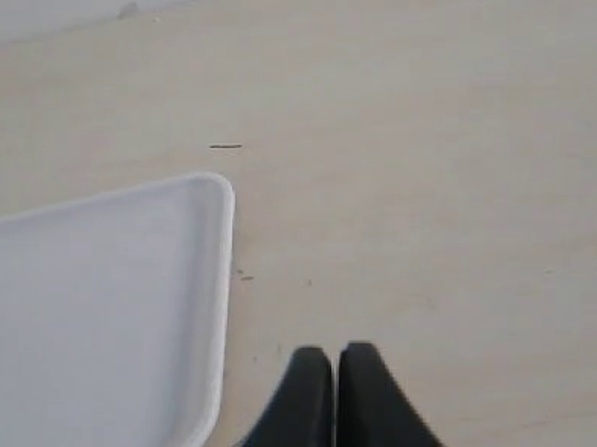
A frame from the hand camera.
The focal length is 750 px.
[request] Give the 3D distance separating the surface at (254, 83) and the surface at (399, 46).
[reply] 4.0 in
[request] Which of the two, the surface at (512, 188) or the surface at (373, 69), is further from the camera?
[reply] The surface at (373, 69)
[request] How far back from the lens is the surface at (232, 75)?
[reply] 21.1 in
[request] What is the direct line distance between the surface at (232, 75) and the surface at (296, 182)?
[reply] 5.8 in
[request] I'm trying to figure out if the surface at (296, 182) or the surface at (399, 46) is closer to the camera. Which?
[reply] The surface at (296, 182)
